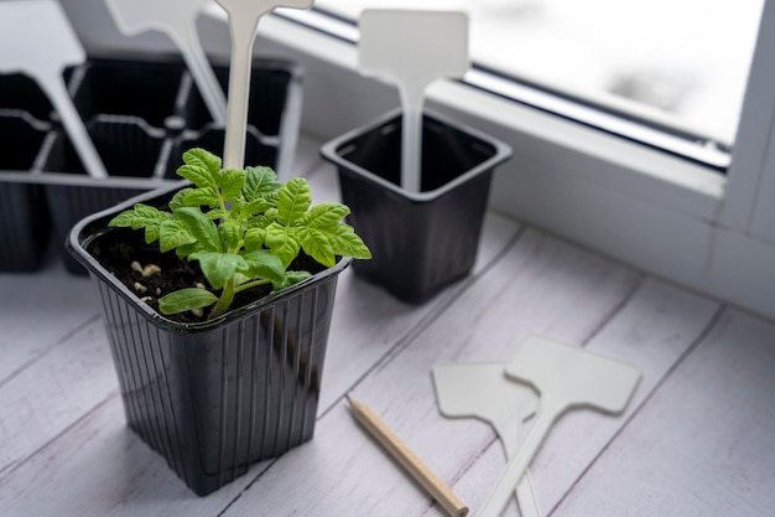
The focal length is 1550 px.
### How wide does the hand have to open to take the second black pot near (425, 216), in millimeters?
Just about 70 mm.

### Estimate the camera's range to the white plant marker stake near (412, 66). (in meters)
Looks like 0.757 m.

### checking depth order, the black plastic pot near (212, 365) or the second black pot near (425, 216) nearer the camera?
That's the black plastic pot.

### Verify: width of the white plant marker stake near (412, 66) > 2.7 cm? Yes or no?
Yes

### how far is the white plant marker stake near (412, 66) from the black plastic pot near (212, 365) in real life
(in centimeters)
20.6 cm

